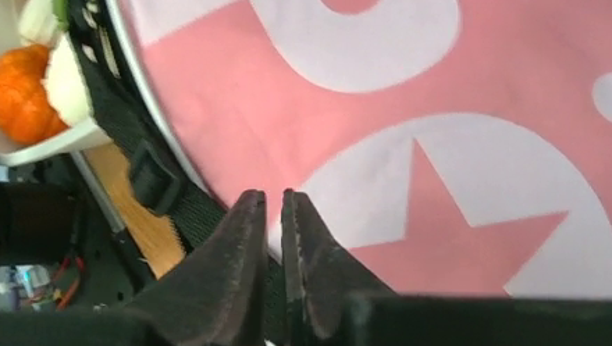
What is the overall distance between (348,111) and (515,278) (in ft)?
0.22

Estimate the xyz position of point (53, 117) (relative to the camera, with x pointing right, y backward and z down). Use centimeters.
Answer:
(-17.5, -40.3, -3.9)

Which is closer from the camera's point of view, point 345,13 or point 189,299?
point 189,299

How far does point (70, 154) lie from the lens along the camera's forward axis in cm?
48.3

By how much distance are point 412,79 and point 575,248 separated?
6.9 cm

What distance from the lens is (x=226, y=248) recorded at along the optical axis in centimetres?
10.4

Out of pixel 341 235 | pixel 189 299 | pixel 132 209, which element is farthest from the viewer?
pixel 132 209

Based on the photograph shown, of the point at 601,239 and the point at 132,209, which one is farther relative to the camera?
the point at 132,209

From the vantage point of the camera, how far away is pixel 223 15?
186 mm

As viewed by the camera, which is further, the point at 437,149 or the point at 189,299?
the point at 437,149

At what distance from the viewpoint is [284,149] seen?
0.579 feet

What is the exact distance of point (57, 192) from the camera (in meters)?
0.45

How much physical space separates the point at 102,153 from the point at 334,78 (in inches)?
12.85

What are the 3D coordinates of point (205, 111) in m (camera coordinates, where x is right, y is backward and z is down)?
(-0.031, -0.179, -0.019)

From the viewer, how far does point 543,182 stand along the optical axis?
7.17 inches

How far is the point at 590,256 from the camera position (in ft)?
0.60

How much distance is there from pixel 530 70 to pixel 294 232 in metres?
0.12

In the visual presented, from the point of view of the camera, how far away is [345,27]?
187 millimetres

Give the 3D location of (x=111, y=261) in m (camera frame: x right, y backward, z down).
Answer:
(-0.143, -0.438, 0.065)

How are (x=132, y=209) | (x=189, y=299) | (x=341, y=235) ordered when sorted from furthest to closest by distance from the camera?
(x=132, y=209)
(x=341, y=235)
(x=189, y=299)

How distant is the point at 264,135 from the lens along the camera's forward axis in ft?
0.58

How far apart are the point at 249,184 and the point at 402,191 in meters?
0.04

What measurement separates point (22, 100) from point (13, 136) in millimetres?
31
